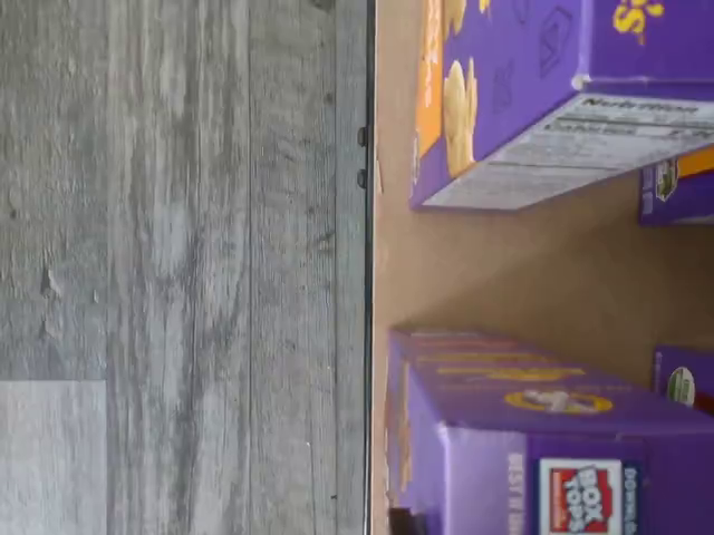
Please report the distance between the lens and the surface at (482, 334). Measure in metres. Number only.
0.290
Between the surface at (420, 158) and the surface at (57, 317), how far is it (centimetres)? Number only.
21.9
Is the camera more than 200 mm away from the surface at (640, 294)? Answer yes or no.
Yes.
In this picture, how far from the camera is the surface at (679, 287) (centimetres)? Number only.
31.1
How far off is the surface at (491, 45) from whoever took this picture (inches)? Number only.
6.3
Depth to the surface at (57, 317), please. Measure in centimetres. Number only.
36.2
